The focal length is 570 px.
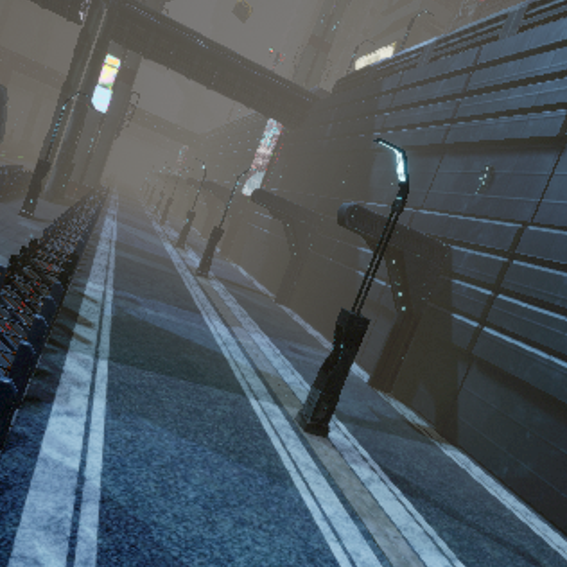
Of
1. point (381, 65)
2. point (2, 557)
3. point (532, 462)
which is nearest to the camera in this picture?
point (2, 557)

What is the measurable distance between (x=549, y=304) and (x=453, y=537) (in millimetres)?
6382

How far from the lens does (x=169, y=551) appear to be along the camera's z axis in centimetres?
589

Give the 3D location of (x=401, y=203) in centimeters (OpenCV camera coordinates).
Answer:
(226, -147, 1069)

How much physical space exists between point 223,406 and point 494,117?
12.7 m

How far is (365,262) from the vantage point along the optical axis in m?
22.5

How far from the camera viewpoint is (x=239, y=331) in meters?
18.5

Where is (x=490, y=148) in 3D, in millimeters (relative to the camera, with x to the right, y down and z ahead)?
(6468, -4140, 17365)

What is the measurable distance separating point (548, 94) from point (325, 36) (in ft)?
152

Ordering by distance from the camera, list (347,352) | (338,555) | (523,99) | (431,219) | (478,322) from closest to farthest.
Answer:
1. (338,555)
2. (347,352)
3. (478,322)
4. (523,99)
5. (431,219)

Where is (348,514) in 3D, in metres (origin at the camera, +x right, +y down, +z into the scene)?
(1.00, 3.42, 8.21)

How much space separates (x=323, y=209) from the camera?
1144 inches

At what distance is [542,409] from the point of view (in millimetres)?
11950

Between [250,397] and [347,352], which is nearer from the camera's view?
[347,352]

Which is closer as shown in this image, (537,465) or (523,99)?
(537,465)

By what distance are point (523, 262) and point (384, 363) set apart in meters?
5.48

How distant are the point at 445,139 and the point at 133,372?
14044mm

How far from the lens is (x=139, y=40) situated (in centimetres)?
3488

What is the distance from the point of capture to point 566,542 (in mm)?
10044

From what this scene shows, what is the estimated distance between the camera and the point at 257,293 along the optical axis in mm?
30185

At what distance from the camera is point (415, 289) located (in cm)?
1709

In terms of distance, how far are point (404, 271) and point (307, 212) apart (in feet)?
39.6

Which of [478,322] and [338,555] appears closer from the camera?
[338,555]
